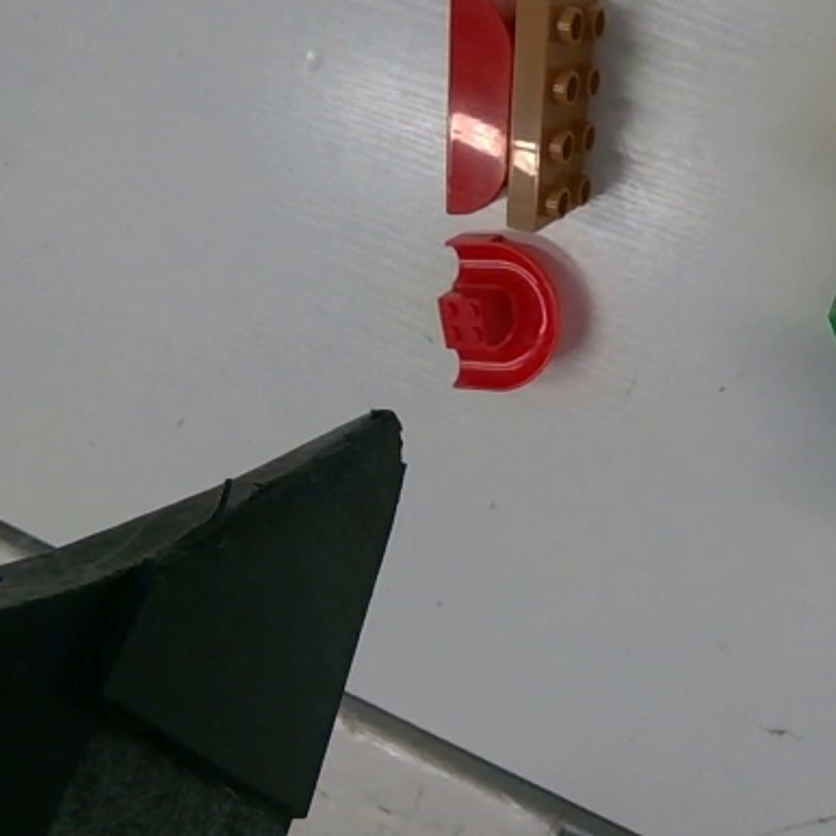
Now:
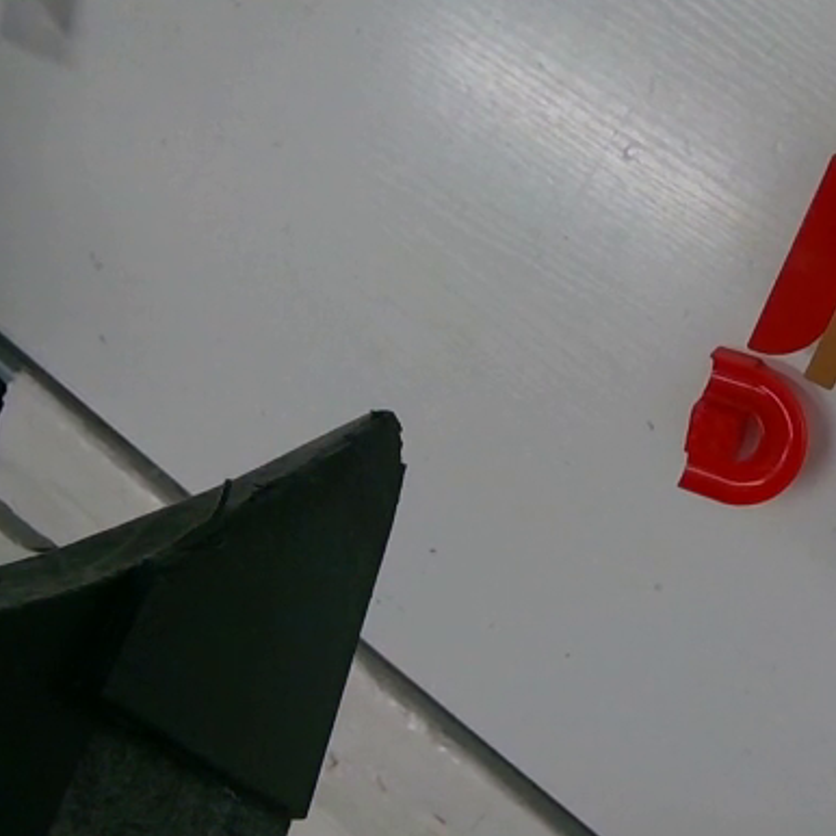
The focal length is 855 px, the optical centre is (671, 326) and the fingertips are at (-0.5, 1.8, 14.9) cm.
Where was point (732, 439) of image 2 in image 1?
[489, 320]
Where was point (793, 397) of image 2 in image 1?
[535, 261]
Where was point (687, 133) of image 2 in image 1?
[357, 21]
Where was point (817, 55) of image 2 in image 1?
out of view
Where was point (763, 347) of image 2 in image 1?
[461, 208]
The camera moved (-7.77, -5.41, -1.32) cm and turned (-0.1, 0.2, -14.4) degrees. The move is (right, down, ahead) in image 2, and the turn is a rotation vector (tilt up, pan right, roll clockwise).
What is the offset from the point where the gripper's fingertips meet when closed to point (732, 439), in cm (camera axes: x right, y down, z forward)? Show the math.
In image 1: (489, 320)
Lens distortion: small
Corrected for the turn = (489, 320) rotated by (0.1, -0.2, 14.4) degrees = (493, 273)
Shift in x = 493 - 732 = -239 px
Pixels from centre = 493 - 671 = -178 px
Depth = (focal length × move right - pixels from centre × move ahead) / shift = (855 × (-7.77) - (-178) × (-1.32)) / (-239) = (-6643.35 - 234.96) / (-239) = -6878.31 / (-239) = 28.8 cm
Right of the camera = (x - centre x) × depth / focal length = (732 - 671) × 28.8 / 855 = 2.1 cm
Down from the camera = (y - centre y) × depth / focal length = (439 - 326) × 28.8 / 855 = 3.8 cm
From the fingertips = (right, down, depth) - fingertips = (2.1, 3.8, 28.8) - (-0.5, 1.8, 14.9) = (2.6, 2.0, 13.9) cm
Between the fingers? no
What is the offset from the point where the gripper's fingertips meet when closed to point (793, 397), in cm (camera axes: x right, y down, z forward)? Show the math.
In image 1: (535, 261)
Lens distortion: small
Corrected for the turn = (535, 261) rotated by (0.1, -0.2, 14.4) degrees = (553, 227)
Shift in x = 553 - 793 = -240 px
Pixels from centre = 553 - 671 = -118 px
Depth = (focal length × move right - pixels from centre × move ahead) / shift = (855 × (-7.77) - (-118) × (-1.32)) / (-240) = (-6643.35 - 155.76) / (-240) = -6799.11 / (-240) = 28.3 cm
Right of the camera = (x - centre x) × depth / focal length = (793 - 671) × 28.3 / 855 = 4.0 cm
Down from the camera = (y - centre y) × depth / focal length = (397 - 326) × 28.3 / 855 = 2.4 cm
From the fingertips = (right, down, depth) - fingertips = (4.0, 2.4, 28.3) - (-0.5, 1.8, 14.9) = (4.5, 0.6, 13.4) cm
Between the fingers? no
